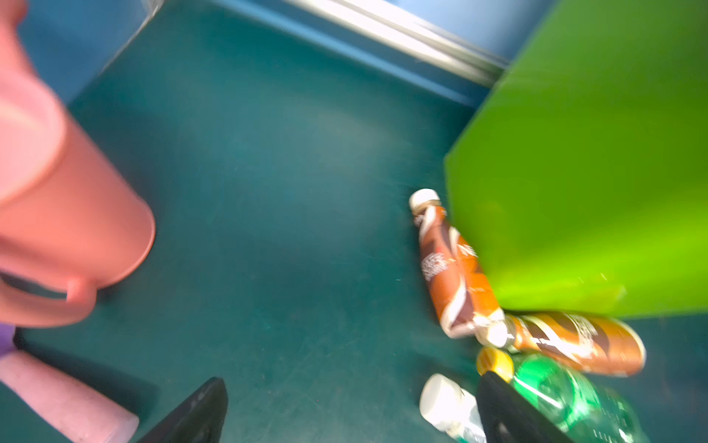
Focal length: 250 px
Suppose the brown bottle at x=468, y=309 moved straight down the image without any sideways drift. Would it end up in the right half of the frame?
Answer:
yes
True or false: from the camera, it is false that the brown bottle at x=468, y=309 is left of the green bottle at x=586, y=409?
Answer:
false
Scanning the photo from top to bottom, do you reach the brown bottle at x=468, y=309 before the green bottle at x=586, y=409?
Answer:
yes
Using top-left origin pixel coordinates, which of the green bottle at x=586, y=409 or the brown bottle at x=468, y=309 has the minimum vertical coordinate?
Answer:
the brown bottle
